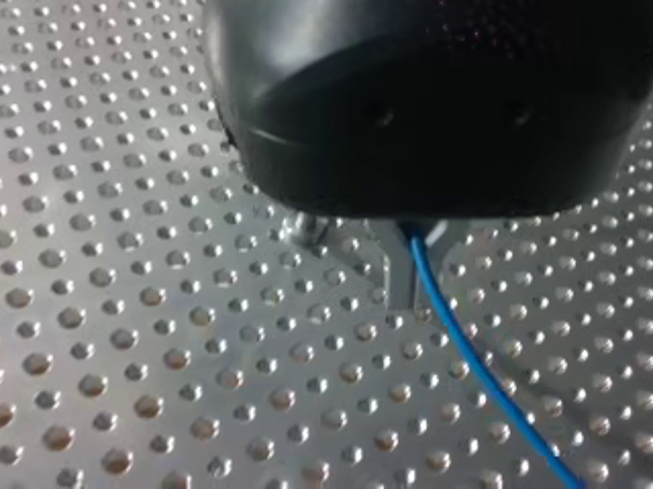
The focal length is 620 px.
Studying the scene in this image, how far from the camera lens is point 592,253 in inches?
11.74

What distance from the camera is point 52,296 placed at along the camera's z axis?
0.232 meters

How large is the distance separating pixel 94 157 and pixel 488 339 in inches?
7.31

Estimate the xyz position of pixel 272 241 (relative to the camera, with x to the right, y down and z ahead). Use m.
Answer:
(-0.023, -0.001, 0.267)

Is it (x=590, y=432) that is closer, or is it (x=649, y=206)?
(x=590, y=432)

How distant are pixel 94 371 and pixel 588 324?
0.203m

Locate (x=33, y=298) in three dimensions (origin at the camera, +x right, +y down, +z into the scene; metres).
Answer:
(-0.105, 0.020, 0.230)

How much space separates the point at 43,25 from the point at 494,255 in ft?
0.822

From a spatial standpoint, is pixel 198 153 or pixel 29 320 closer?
pixel 29 320

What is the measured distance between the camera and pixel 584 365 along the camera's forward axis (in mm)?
256

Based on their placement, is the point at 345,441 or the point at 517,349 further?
the point at 517,349

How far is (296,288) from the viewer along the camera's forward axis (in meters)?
0.255

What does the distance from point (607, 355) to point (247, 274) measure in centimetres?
15.8

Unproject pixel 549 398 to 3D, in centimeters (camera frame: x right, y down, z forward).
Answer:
(9.0, 6.2, 24.4)

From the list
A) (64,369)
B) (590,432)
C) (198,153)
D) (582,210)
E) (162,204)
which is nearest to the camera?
(64,369)

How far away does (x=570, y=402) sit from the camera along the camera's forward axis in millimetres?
244

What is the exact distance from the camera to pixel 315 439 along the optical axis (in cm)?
21.6

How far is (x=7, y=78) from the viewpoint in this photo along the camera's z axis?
29.6 centimetres

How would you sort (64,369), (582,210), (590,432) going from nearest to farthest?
(64,369) → (590,432) → (582,210)

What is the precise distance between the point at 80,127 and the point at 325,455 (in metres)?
0.185

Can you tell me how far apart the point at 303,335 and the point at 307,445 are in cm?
4.4

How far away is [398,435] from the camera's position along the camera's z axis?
0.222m

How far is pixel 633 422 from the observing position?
243 millimetres
